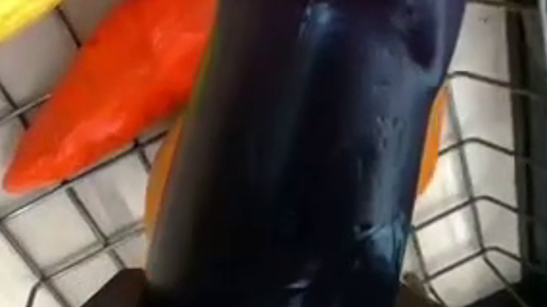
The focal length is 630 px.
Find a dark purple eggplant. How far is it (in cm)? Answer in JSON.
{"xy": [281, 231], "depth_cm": 7.9}
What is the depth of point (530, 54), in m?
0.207
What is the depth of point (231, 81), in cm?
8.4
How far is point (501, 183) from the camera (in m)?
0.247
